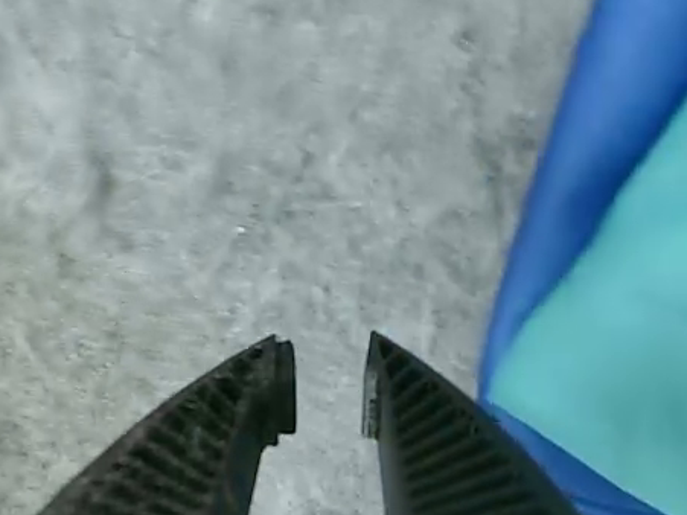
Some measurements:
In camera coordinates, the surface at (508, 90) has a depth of 168 millimetres.
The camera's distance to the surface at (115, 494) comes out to 91 millimetres.
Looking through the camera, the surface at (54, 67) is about 172 millimetres away.
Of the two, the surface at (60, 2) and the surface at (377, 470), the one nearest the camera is the surface at (60, 2).
